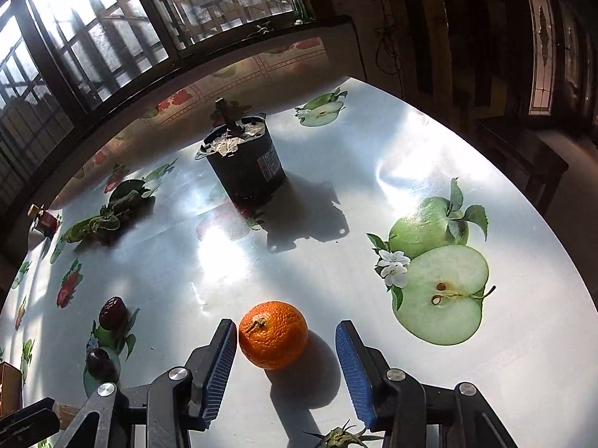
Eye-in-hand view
| true width of the orange located at x=273, y=333 (cm) | 3.4 |
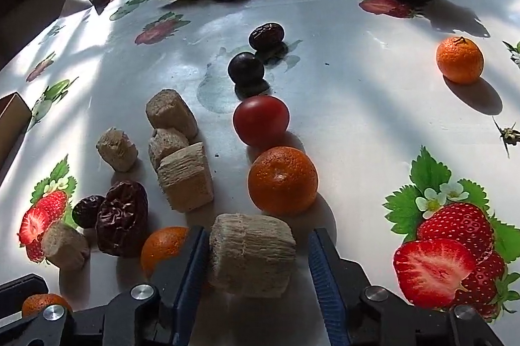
| true width of the red tomato located at x=261, y=116 (cm) | 3.1 |
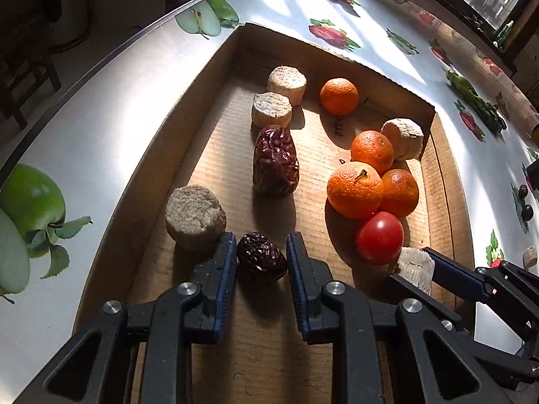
| true width of the dark date located at x=275, y=175 (cm) | 2.4 |
